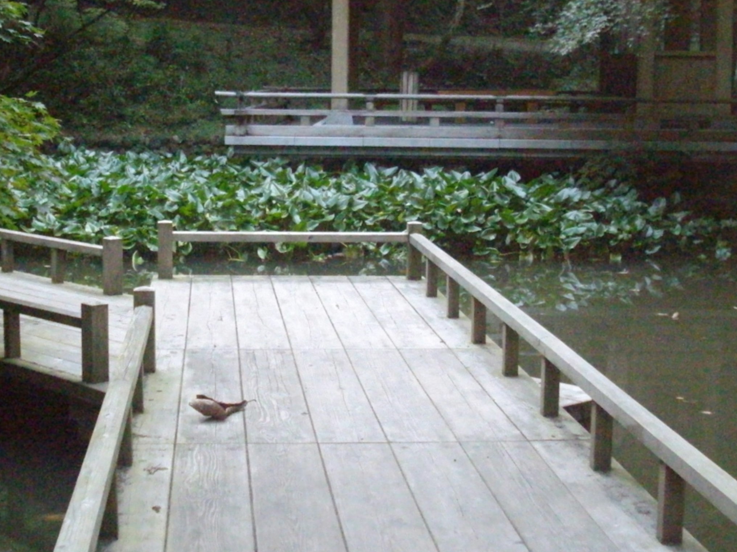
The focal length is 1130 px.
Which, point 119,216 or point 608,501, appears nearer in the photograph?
point 608,501

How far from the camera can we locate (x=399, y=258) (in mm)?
12176

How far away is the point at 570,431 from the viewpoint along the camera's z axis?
15.4 ft

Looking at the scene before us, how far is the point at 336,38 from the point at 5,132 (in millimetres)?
8233

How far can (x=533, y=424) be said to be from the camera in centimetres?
477

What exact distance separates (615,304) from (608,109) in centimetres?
560

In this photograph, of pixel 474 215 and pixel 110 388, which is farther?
pixel 474 215

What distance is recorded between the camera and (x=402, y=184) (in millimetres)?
12892

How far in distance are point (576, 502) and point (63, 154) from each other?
12245mm

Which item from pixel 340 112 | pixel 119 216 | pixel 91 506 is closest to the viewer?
pixel 91 506

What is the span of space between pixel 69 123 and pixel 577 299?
32.6ft

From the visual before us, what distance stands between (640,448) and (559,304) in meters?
3.78

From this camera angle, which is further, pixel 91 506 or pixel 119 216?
pixel 119 216

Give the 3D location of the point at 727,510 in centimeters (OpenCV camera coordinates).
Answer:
(93, 61, 305)

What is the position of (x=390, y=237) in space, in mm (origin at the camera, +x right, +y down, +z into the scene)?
(139, -248, 7288)

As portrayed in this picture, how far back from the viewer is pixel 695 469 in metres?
3.23

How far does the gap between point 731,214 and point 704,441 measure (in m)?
7.42

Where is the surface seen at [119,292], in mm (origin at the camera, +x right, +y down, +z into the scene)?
(-1753, 117, 7849)

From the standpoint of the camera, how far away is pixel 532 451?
14.6 ft

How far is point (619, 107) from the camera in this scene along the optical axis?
48.6ft

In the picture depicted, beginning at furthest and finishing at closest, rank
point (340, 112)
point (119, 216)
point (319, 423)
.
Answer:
1. point (340, 112)
2. point (119, 216)
3. point (319, 423)

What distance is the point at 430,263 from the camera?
7.21m

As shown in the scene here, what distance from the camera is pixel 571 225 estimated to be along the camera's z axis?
12.4 meters
